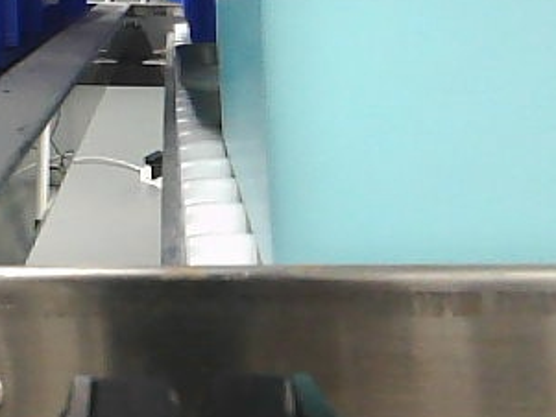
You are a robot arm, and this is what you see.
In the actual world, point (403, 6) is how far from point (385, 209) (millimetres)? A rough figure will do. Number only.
56
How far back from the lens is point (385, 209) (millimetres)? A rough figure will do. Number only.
263
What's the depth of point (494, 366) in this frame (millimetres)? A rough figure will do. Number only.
232
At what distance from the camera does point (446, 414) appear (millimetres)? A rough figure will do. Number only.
230
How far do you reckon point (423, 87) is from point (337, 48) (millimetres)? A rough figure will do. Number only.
26
